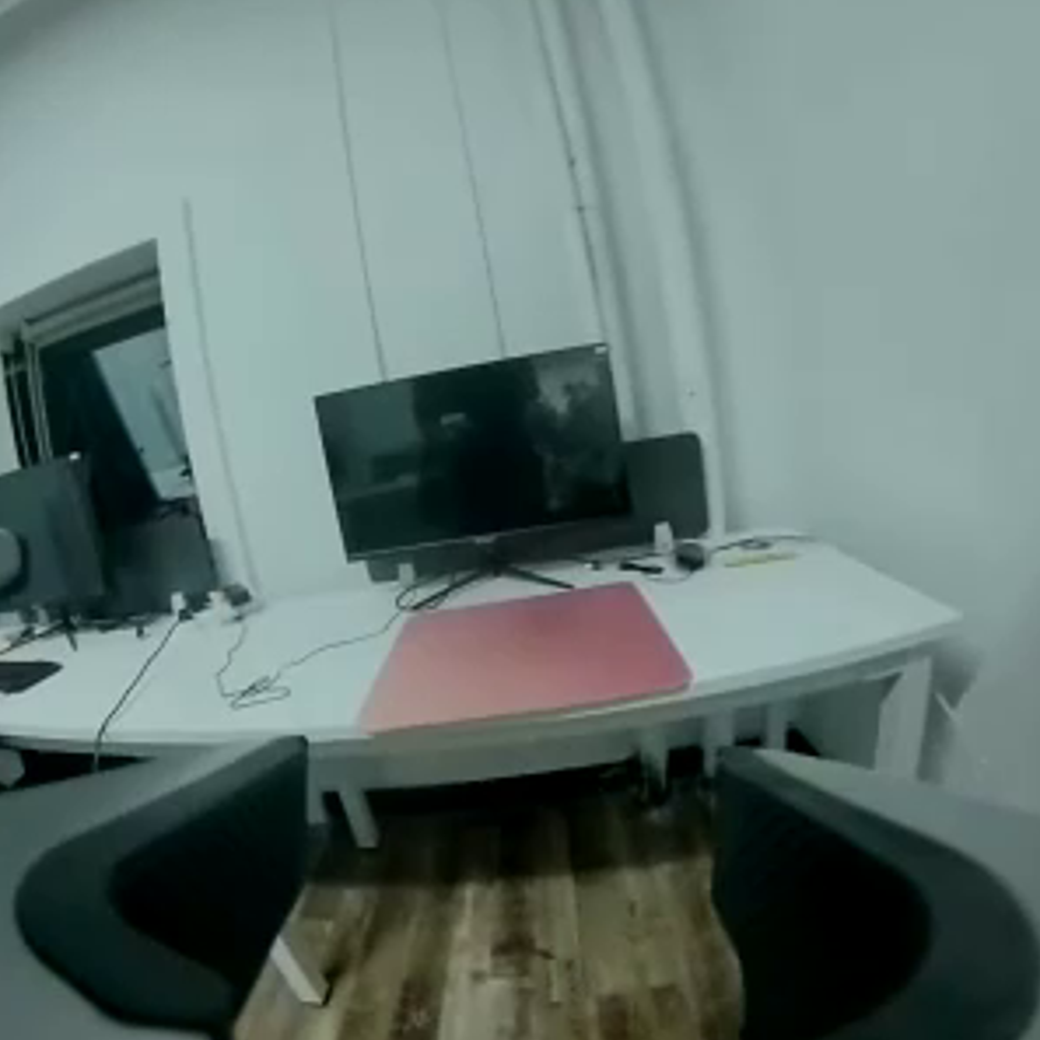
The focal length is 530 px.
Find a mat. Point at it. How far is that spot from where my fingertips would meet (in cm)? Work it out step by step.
Where the fingertips would meet: at (476, 747), depth ≈ 10.7 cm
Mat: at (534, 656), depth ≈ 77.8 cm
Forward = object depth - fingertip depth = 77.8 - 10.7 = 67.1 cm
Right of the fingertips ≈ 4.5 cm
Down from the fingertips ≈ 18.6 cm
Distance = √(forward² + right² + down²) = √(67.1² + 4.5² + 18.6²) = 69.8 cm
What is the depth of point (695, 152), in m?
1.149
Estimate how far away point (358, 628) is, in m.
1.013
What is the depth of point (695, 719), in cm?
141.3
